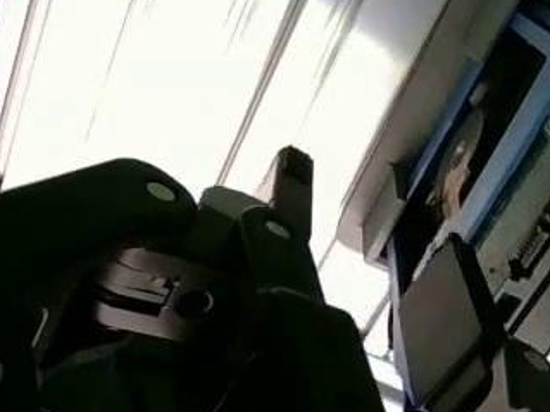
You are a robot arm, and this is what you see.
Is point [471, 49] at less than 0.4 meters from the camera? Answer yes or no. Yes.
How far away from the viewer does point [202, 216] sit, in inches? It's 4.6 inches away.
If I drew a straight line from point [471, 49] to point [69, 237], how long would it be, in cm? roughly 21.9 centimeters
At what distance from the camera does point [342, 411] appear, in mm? About 77 millimeters from the camera.
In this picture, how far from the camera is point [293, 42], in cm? 30.1 centimeters.
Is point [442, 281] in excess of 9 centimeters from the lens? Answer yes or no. Yes.
